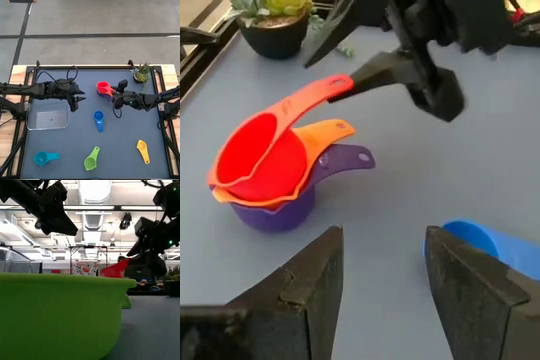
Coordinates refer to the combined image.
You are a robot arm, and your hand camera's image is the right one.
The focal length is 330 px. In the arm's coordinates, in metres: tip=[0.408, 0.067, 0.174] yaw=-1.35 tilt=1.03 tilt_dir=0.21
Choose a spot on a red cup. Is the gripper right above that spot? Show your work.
Red cup: pixel (258, 150)
Going straight down, the gripper lands at: (366, 354)
Offset right in the image ≈ -0.097 m
Offset up in the image ≈ 0.151 m
Image right, in the arm's axes = (cos(yaw), sin(yaw)) = (cos(-1.35), sin(-1.35)) = (0.219, -0.976)
Image up, in the arm's axes = (-sin(yaw), cos(yaw)) = (0.976, 0.219)
Move = offset right × image right + offset up × image up = -0.097 × (0.219, -0.976) + 0.151 × (0.976, 0.219) = (0.126, 0.128) m
Target = tip + move = (0.408, 0.067) + (0.126, 0.128) = (0.534, 0.195) m
Length of the move = √(0.126² + 0.128²) = 0.180 m
Lined up (within 0.02 m)? 0.180 ≥ 0.02, so no
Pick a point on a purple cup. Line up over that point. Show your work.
Purple cup: pixel (287, 204)
Going straight down, the gripper lands at: (366, 354)
Offset right in the image ≈ -0.069 m
Offset up in the image ≈ 0.111 m
Image right, in the arm's axes = (cos(yaw), sin(yaw)) = (cos(-1.35), sin(-1.35)) = (0.219, -0.976)
Image up, in the arm's axes = (-sin(yaw), cos(yaw)) = (0.976, 0.219)
Move = offset right × image right + offset up × image up = -0.069 × (0.219, -0.976) + 0.111 × (0.976, 0.219) = (0.093, 0.092) m
Target = tip + move = (0.408, 0.067) + (0.093, 0.092) = (0.501, 0.159) m
Length of the move = √(0.093² + 0.092²) = 0.131 m
Lined up before the move (within 0.02 m)? 0.131 ≥ 0.02, so no
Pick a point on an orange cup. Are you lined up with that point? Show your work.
Orange cup: pixel (295, 171)
Going straight down, the gripper lands at: (366, 354)
Offset right in the image ≈ -0.062 m
Offset up in the image ≈ 0.132 m
Image right, in the arm's axes = (cos(yaw), sin(yaw)) = (cos(-1.35), sin(-1.35)) = (0.219, -0.976)
Image up, in the arm's axes = (-sin(yaw), cos(yaw)) = (0.976, 0.219)
Move = offset right × image right + offset up × image up = -0.062 × (0.219, -0.976) + 0.132 × (0.976, 0.219) = (0.115, 0.089) m
Target = tip + move = (0.408, 0.067) + (0.115, 0.089) = (0.523, 0.156) m
Length of the move = √(0.115² + 0.089²) = 0.145 m
Lined up (within 0.02 m)? 0.145 ≥ 0.02, so no
